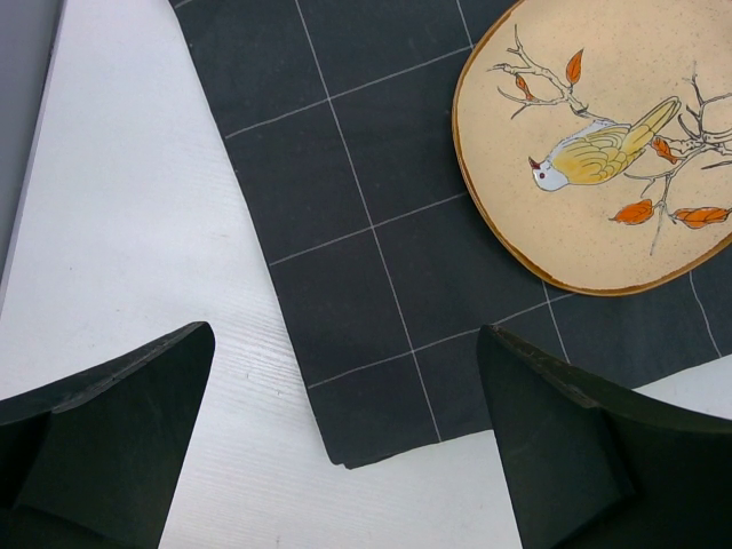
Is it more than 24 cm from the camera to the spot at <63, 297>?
yep
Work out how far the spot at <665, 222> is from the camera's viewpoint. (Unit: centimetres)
28.5 cm
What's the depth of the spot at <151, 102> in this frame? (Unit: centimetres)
29.3 cm
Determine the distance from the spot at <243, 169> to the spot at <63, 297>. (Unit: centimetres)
15.4 cm
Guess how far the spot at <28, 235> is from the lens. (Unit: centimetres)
30.2 cm
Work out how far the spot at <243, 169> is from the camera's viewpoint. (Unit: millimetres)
294 mm
